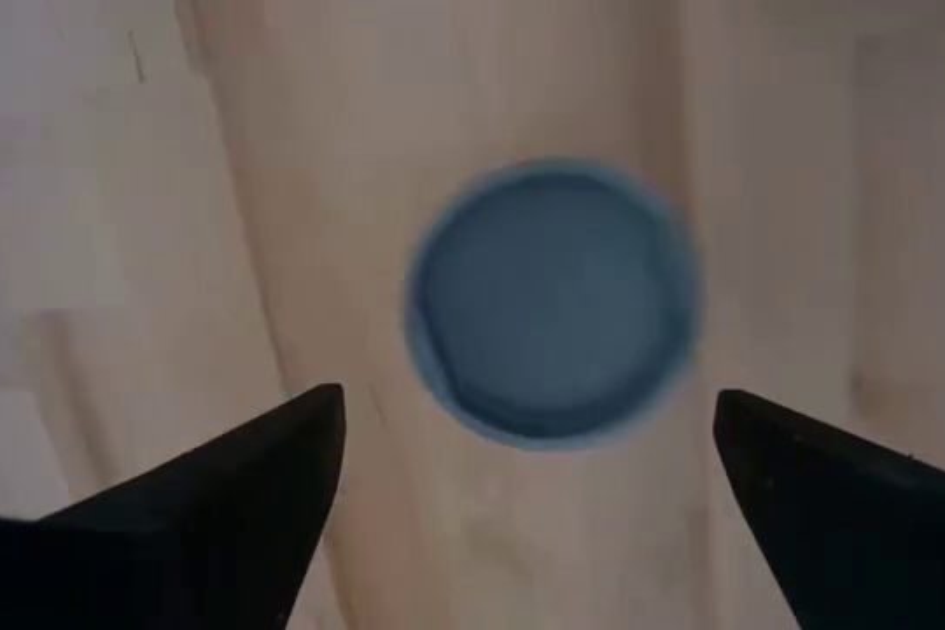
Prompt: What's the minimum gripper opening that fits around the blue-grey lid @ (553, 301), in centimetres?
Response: 9.4 centimetres

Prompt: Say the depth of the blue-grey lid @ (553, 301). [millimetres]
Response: 181 millimetres

